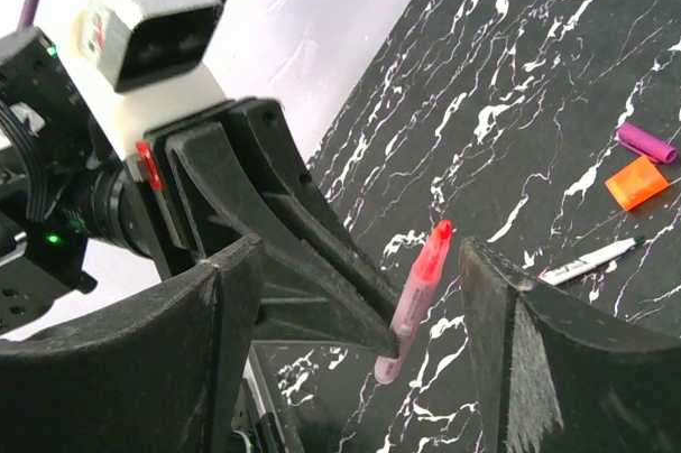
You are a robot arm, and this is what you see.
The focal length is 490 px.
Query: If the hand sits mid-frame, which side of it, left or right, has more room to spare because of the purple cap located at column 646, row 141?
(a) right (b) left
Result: b
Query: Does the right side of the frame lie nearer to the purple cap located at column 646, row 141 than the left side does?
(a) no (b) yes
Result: b
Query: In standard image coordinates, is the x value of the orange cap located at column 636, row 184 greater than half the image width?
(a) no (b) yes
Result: b
